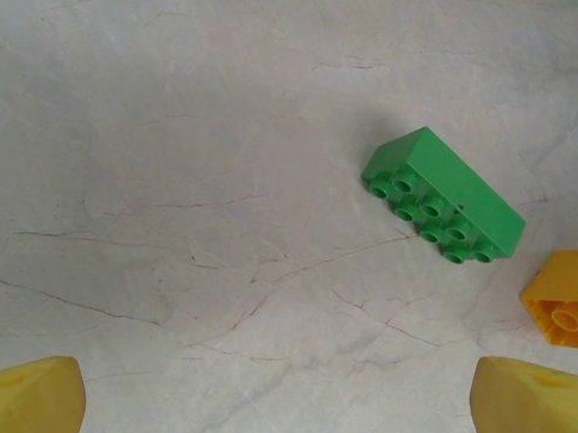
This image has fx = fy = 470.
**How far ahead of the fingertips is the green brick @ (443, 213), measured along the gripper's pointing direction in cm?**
The green brick @ (443, 213): 10.3 centimeters.

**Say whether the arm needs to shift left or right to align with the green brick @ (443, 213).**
Should be right.

